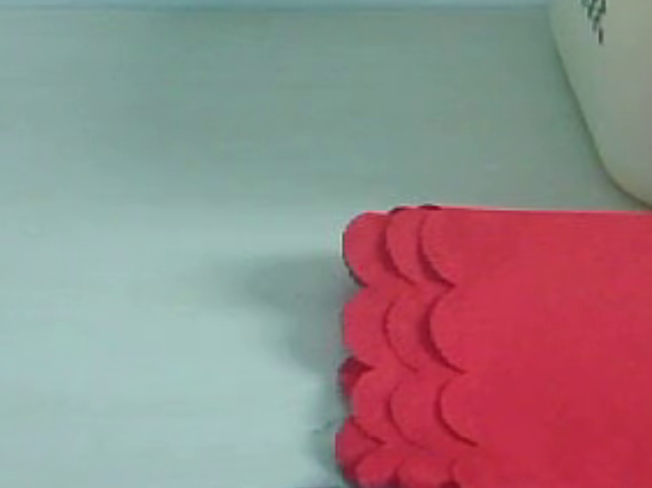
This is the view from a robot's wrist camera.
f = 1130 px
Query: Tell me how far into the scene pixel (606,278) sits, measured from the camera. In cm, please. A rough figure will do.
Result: 42
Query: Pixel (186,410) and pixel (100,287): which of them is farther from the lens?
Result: pixel (100,287)
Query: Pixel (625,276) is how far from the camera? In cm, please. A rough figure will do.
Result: 42
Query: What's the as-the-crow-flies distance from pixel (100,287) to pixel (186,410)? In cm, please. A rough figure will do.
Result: 8
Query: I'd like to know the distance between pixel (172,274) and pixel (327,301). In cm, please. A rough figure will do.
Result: 6
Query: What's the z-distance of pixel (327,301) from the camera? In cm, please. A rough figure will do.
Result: 44
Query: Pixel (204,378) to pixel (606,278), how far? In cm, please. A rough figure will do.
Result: 15
